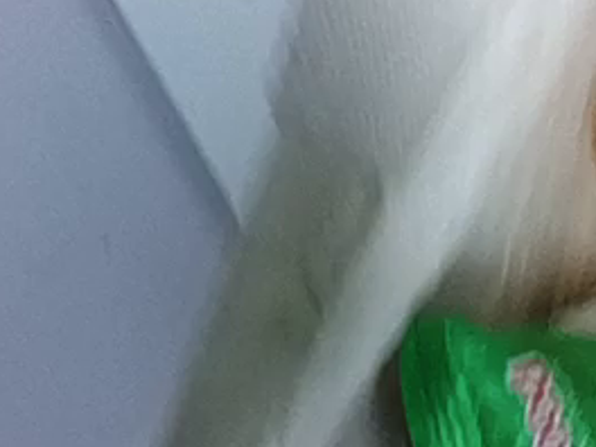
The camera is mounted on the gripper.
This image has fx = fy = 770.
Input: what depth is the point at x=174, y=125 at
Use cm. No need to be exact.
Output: about 53 centimeters
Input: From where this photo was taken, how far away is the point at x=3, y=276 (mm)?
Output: about 338 millimeters
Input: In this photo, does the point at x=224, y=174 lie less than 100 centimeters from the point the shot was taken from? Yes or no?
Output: yes
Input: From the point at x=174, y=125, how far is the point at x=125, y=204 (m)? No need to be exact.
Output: about 0.11 meters
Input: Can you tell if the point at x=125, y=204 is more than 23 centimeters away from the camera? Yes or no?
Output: yes
